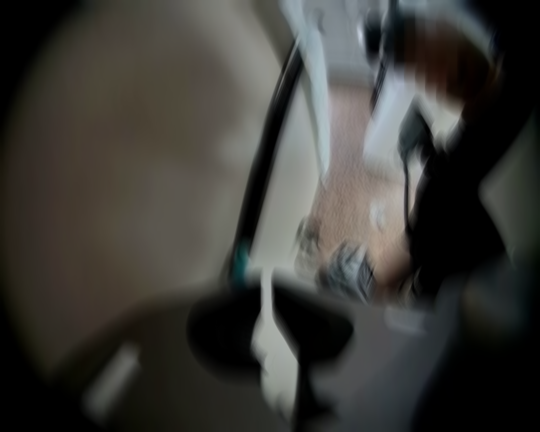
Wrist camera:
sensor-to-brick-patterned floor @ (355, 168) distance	221.0 centimetres
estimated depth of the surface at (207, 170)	11.9 centimetres
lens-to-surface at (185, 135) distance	8.6 centimetres
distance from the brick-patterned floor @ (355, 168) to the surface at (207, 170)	289.9 centimetres
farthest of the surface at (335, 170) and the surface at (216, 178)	The surface at (335, 170)
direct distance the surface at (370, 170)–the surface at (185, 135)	303.6 centimetres
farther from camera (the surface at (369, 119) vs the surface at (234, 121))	The surface at (369, 119)
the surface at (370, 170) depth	210.2 centimetres
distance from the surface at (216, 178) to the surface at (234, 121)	7.5 centimetres
